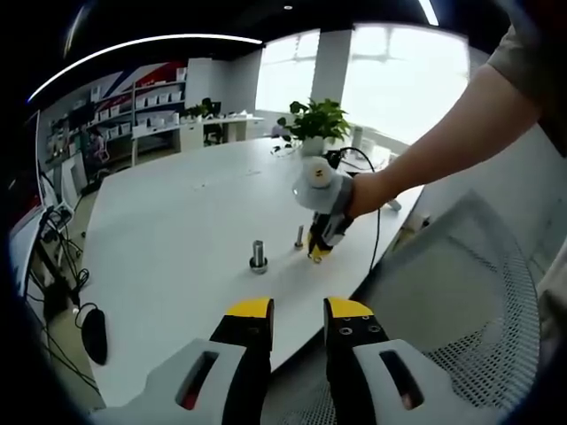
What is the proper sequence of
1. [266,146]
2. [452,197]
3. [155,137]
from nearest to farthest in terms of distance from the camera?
[266,146]
[452,197]
[155,137]

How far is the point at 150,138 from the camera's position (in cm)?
359.6

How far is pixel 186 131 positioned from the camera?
239.7 cm

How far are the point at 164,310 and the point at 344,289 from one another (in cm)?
33.7

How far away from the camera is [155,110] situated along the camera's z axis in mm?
3455

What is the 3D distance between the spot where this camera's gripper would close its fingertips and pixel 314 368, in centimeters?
19.3

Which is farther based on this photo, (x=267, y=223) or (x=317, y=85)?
(x=317, y=85)

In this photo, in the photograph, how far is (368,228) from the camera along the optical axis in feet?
1.682

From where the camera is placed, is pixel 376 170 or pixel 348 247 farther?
pixel 376 170

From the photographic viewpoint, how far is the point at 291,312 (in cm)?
28.3

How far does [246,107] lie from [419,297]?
5.206 meters

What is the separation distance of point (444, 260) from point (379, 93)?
272.5 cm

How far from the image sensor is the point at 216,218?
0.472 metres

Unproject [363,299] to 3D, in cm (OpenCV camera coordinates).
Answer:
(12.9, 16.3, 32.4)

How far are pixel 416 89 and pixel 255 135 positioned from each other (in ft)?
9.521

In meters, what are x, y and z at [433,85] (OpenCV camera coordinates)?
(1.730, -1.657, 1.463)

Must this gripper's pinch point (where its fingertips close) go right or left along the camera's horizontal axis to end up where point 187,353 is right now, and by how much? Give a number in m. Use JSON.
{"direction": "left", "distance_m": 0.039}

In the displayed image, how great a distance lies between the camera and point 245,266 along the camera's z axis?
35.3 centimetres

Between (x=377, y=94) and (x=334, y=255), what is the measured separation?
8.790 ft

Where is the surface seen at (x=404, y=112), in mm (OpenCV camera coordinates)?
(1432, -1391, 1936)

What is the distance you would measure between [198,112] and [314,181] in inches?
140.82

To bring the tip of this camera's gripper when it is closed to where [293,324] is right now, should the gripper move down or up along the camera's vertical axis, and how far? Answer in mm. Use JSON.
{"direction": "down", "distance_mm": 123}

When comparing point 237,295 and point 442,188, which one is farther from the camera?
point 442,188

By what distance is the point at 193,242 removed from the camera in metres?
0.387

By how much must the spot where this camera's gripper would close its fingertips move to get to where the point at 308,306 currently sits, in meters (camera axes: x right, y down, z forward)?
(0.022, 0.106, 0.172)

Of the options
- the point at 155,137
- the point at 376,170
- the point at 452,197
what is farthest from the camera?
the point at 155,137

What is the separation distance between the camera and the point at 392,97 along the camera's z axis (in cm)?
195.0
